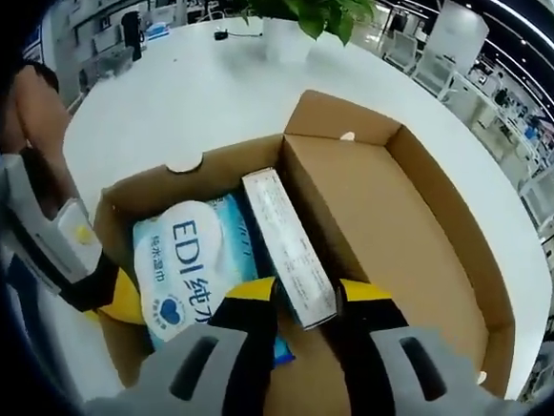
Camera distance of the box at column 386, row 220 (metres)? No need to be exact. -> 0.13 metres
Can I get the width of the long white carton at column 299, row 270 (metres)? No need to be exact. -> 0.03 metres
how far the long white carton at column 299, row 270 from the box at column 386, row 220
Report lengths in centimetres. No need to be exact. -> 7 centimetres
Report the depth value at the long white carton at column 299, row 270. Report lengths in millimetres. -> 117 millimetres
